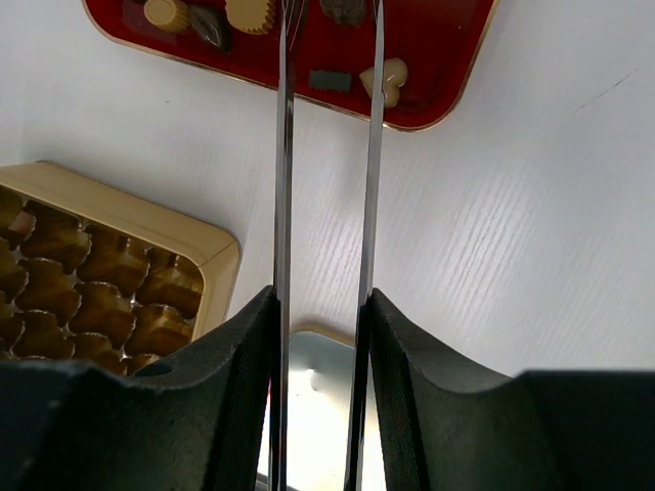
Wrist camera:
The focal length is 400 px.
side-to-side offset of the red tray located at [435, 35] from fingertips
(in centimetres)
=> It comes to 6.4 cm to the right.
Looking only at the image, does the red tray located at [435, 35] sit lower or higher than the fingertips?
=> The red tray located at [435, 35] is higher in the image.
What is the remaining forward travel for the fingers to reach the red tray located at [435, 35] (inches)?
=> Around 6.3 in forward.
